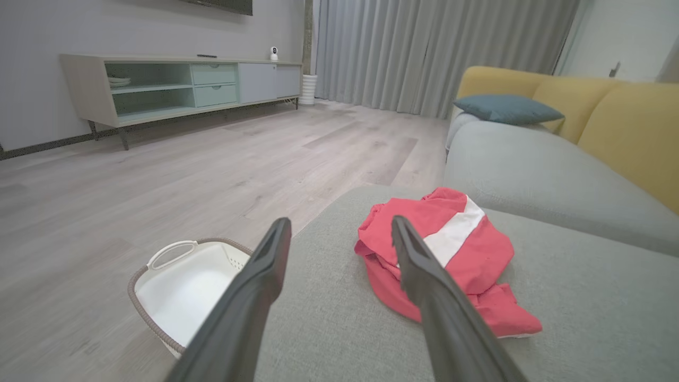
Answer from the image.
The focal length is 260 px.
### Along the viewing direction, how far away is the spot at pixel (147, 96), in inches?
67.5 in

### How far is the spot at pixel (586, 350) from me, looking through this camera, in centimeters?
22.6 cm

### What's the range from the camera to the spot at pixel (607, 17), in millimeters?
1904 mm

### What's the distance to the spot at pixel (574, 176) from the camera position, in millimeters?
696 mm

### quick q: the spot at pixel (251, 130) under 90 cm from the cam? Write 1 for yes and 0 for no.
0

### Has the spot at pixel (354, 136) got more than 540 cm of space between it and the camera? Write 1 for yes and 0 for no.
0

